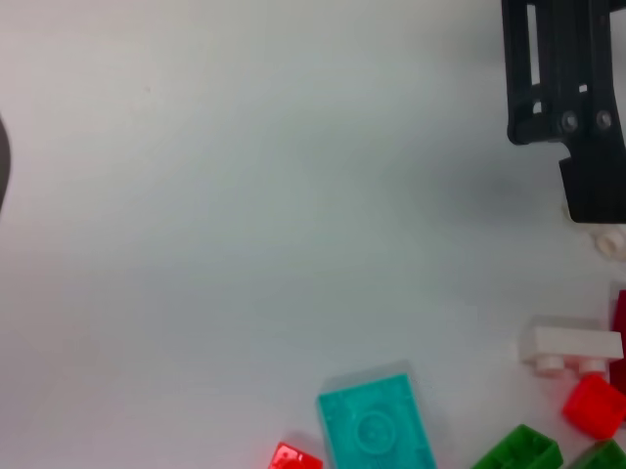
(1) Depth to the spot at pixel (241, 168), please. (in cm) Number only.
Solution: 23.0
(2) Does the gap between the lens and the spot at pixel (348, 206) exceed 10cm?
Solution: yes
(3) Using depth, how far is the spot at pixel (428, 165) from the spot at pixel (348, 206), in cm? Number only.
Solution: 3.9
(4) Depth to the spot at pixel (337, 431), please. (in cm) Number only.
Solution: 18.9
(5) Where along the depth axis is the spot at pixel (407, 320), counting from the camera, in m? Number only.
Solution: 0.213
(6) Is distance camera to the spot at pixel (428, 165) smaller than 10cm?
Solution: no
